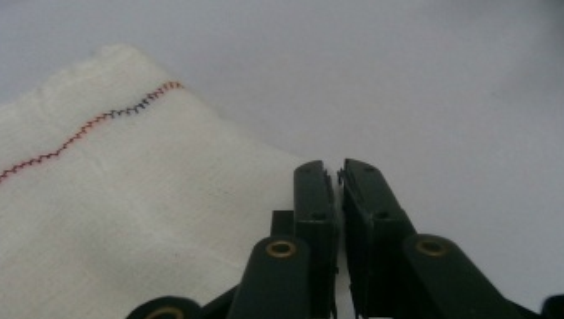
Operator: Order pixel (446, 243) and pixel (503, 45) by distance to the camera: which is closest?
Robot: Closer: pixel (446, 243)
Operator: closer to camera: pixel (144, 288) or pixel (174, 139)?
Robot: Pixel (144, 288), it seems.
Operator: Say the depth of pixel (199, 181).
Robot: The camera is 0.141 m from pixel (199, 181).
Operator: Need the camera-distance difference: pixel (2, 17) minus pixel (84, 229).
Robot: It's 0.049 m deeper.
Operator: Estimate the true distance between pixel (199, 181) and pixel (174, 139).
Robot: Straight line: 0.022 m.
